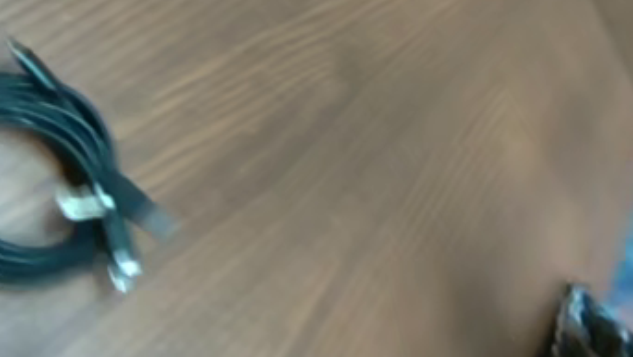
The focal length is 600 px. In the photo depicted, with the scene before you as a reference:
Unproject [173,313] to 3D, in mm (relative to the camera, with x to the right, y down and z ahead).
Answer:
(-80, 74, 335)

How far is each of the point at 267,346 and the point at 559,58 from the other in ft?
1.758

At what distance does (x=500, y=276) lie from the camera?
553mm

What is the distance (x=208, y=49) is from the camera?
1.256 ft

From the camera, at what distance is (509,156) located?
23.86 inches

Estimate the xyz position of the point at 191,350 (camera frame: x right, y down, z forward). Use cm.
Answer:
(-7.0, 9.5, 33.9)

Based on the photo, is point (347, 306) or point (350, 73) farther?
point (350, 73)

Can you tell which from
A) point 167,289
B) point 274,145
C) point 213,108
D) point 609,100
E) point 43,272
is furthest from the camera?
point 609,100

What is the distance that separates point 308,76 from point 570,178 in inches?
14.93

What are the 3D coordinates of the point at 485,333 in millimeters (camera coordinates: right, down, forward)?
(139, 127, 523)

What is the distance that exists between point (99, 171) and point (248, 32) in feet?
0.528

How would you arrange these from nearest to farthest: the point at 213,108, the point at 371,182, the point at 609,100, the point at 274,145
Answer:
1. the point at 213,108
2. the point at 274,145
3. the point at 371,182
4. the point at 609,100

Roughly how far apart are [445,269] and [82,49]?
0.328 metres

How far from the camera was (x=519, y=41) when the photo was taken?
2.193ft

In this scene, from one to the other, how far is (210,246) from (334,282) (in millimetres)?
100

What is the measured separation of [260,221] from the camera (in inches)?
15.21

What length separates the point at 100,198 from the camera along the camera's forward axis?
0.939ft

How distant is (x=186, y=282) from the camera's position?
343 millimetres

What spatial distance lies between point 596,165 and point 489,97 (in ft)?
0.706

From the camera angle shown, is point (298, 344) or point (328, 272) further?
point (328, 272)

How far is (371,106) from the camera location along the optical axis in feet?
1.578

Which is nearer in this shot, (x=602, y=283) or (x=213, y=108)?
(x=213, y=108)

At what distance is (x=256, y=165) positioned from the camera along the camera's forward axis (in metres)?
0.392
